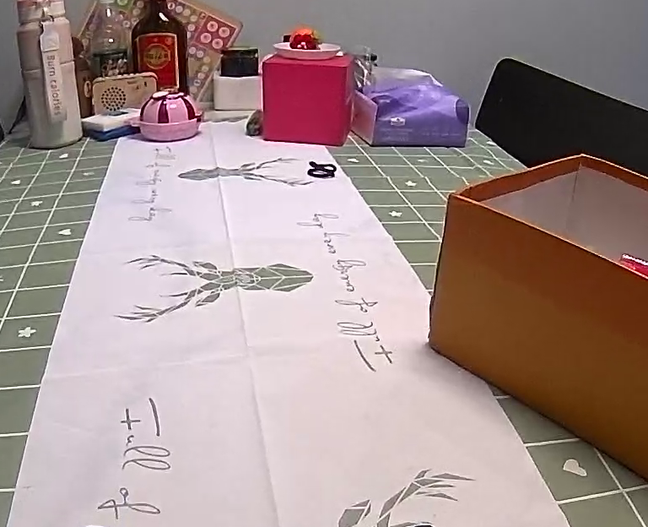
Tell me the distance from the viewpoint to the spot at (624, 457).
about 33.8 centimeters
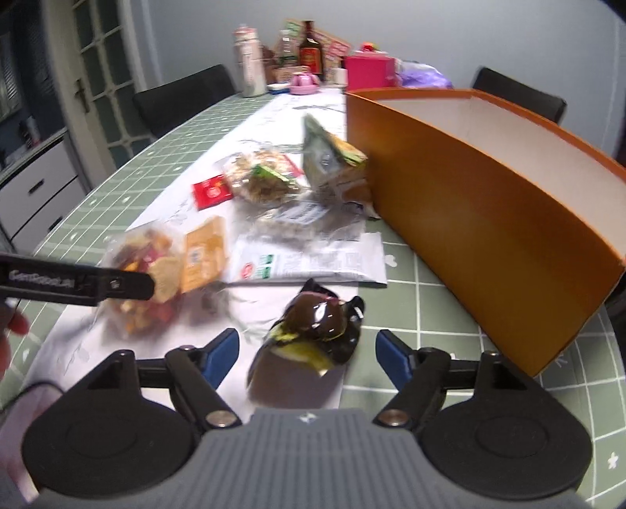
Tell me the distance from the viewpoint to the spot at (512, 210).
about 13.4 centimeters
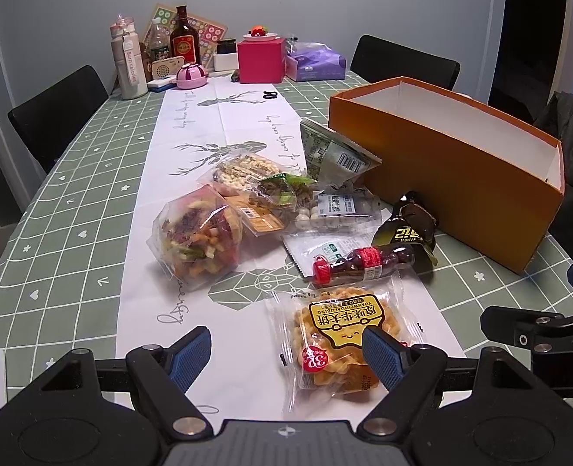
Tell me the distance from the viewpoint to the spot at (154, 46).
about 89.7 centimeters
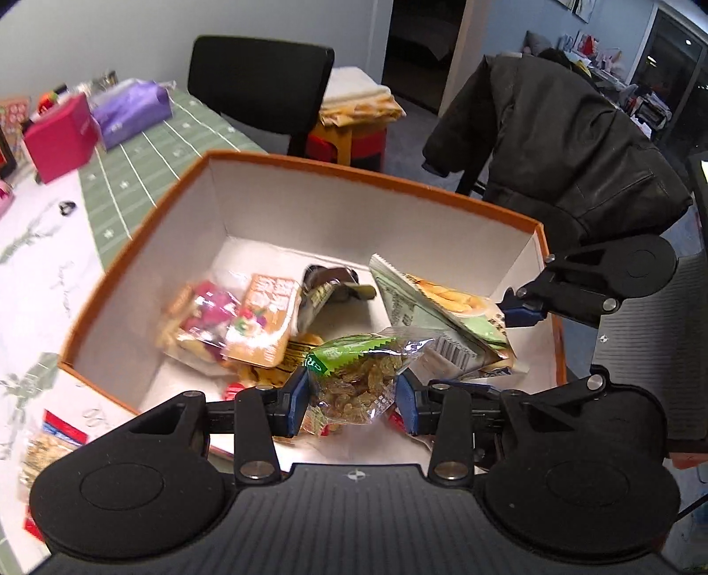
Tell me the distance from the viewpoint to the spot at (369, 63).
about 109.3 centimeters
